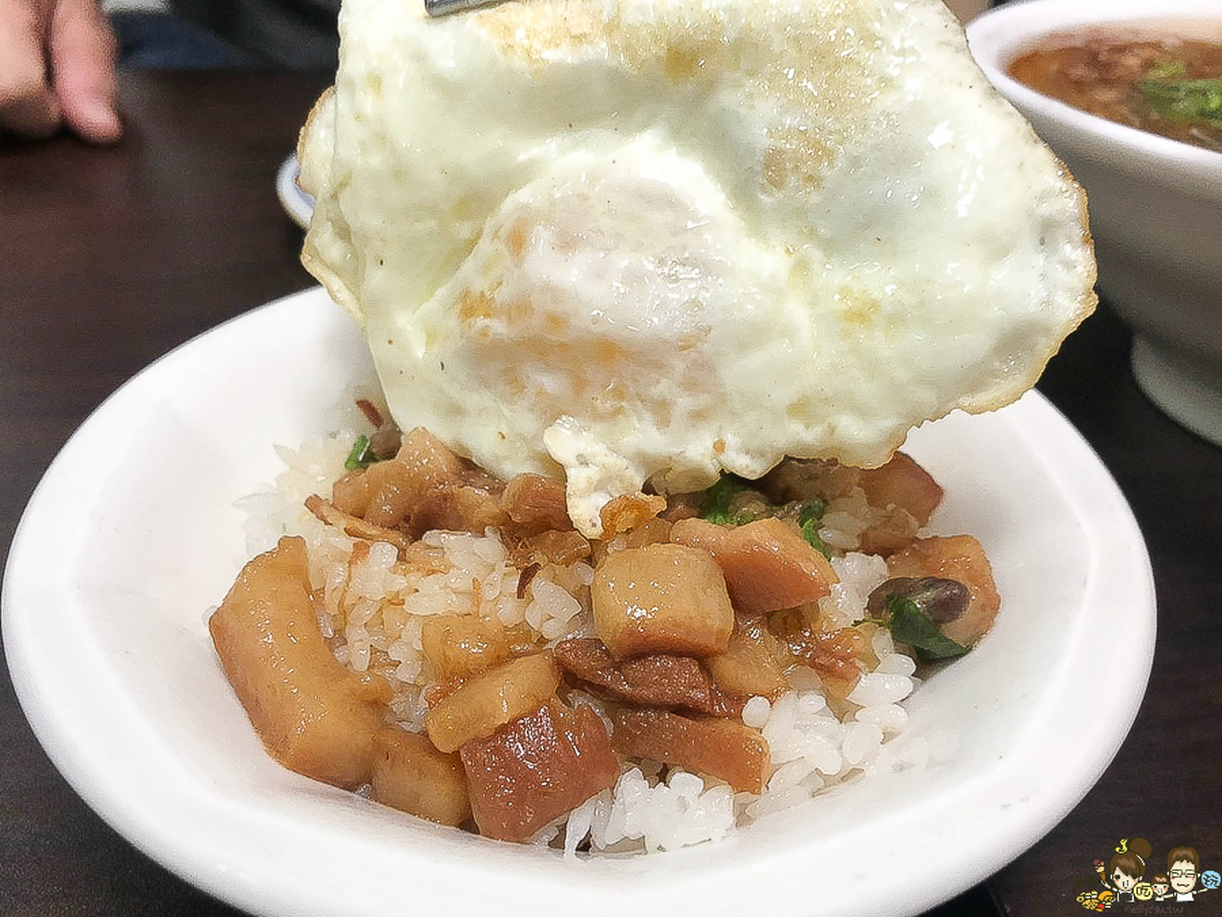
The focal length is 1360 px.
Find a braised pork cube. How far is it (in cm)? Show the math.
Position in the image: (295, 671)
Endpoints: (246, 565), (349, 785)
Size in pixels = √((349 − 246)² + (785 − 565)²) = 243 px
True size ≈ 2.9 cm
Distance from the camera = focal length × true size ÷ size in pixels = 1360 × 2.9 ÷ 243 = 16.2 cm
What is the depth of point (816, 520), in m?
0.183
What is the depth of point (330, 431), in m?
0.217
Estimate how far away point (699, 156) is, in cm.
16.6
